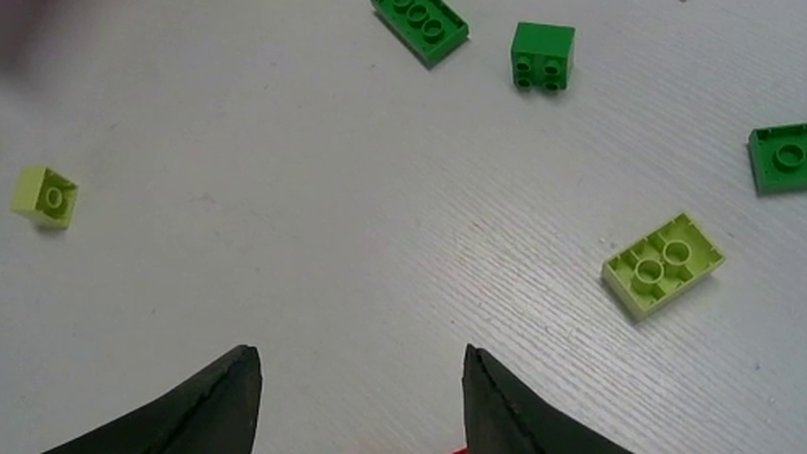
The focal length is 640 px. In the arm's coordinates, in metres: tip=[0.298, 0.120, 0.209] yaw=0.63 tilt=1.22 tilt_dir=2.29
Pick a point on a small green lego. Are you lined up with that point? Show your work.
Small green lego: pixel (653, 272)
Going straight down, the gripper lands at: (460, 442)
Gap right in the image ≈ 0.101 m
Gap up in the image ≈ 0.081 m
Image right, in the arm's axes = (cos(yaw), sin(yaw)) = (cos(0.63), sin(0.63)) = (0.808, 0.589)
Image up, in the arm's axes = (-sin(yaw), cos(yaw)) = (-0.589, 0.808)
Move = gap right × image right + gap up × image up = 0.101 × (0.808, 0.589) + 0.081 × (-0.589, 0.808) = (0.034, 0.125) m
Goal = tip + move = (0.298, 0.120) + (0.034, 0.125) = (0.332, 0.245) m
Distance to move = √(0.034² + 0.125²) = 0.130 m
Lined up (within 0.02 m)? 0.130 ≥ 0.02, so no
